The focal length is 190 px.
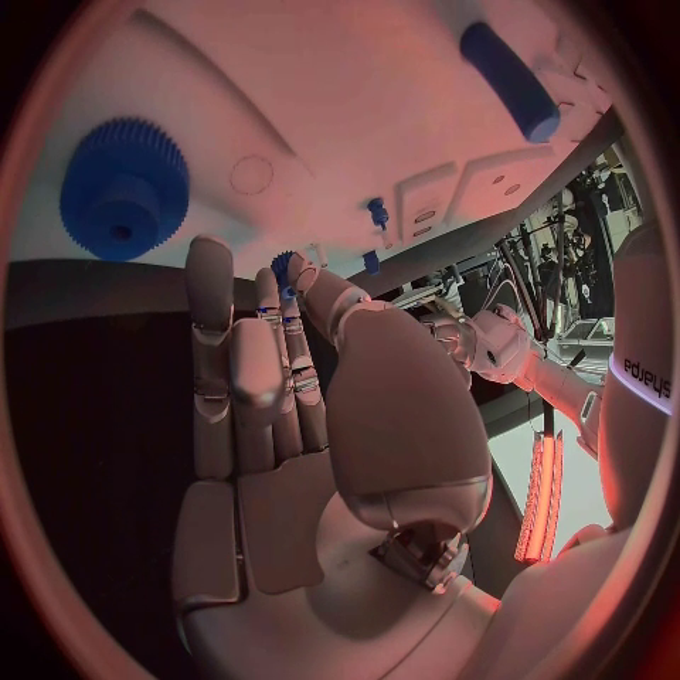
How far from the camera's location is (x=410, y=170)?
115 mm

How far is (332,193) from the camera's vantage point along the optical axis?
12.0 centimetres

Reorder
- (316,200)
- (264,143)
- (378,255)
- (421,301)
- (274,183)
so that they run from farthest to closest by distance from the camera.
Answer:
1. (421,301)
2. (378,255)
3. (316,200)
4. (274,183)
5. (264,143)

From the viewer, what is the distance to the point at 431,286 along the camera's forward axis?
149.4 cm

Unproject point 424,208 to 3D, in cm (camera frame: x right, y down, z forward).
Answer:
(8.9, -10.3, 16.0)

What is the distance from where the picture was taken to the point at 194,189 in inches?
2.81

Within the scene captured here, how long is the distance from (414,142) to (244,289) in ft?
0.731

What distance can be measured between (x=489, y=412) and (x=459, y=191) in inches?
121.68

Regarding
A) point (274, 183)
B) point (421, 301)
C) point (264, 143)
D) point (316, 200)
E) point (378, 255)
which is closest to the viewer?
point (264, 143)

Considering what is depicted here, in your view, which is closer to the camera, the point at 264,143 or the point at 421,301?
the point at 264,143

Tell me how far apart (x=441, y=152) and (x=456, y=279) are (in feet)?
4.610

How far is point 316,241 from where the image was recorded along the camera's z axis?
0.582ft

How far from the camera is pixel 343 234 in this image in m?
0.182

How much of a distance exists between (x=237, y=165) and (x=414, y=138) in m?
0.100

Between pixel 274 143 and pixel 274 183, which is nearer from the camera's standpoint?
pixel 274 143

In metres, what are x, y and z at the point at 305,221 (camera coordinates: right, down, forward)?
(-0.023, -0.075, 0.141)

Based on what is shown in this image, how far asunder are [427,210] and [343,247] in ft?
0.319

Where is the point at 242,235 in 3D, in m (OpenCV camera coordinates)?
(-0.069, -0.063, 0.127)

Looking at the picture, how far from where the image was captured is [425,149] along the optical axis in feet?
0.313

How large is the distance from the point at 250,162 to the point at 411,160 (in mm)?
105

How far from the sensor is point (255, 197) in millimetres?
98

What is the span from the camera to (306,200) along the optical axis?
118mm

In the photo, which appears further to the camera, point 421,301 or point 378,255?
point 421,301
